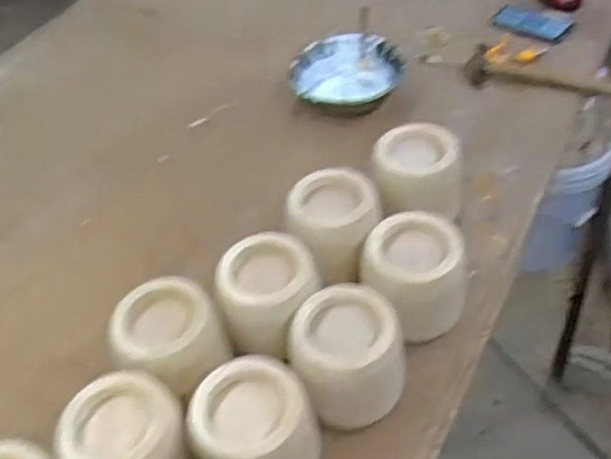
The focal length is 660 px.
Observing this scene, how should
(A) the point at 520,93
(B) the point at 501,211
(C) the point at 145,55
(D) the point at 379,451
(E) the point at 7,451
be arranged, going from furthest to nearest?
(C) the point at 145,55 > (A) the point at 520,93 > (B) the point at 501,211 > (D) the point at 379,451 > (E) the point at 7,451

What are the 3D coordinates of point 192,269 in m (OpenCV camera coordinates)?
(-0.172, 0.062, 1.004)

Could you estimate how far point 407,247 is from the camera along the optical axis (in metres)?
0.83

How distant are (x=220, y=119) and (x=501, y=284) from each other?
584 millimetres

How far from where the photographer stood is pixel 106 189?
1.10m

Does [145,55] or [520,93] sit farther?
[145,55]

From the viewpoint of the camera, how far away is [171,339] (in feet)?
2.56

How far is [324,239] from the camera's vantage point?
33.92 inches

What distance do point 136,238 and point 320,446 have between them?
47.1 centimetres

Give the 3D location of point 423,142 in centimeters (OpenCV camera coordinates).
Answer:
(16.9, -12.5, 94.1)

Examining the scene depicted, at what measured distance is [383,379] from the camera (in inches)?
29.91

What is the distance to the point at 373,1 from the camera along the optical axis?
54.93 inches

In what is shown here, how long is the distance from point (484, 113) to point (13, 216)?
2.631 feet

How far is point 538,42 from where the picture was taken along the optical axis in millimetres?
1216

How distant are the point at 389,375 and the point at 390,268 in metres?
0.13

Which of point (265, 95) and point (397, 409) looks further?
point (265, 95)

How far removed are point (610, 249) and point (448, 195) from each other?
71.3cm

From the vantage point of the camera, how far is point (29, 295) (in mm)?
990

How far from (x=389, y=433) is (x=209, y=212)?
0.48 meters

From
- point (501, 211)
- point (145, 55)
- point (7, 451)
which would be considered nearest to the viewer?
point (7, 451)

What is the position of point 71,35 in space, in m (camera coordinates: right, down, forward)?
(-0.478, -0.396, 1.339)

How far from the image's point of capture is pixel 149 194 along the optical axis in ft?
3.61

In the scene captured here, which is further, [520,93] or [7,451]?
[520,93]
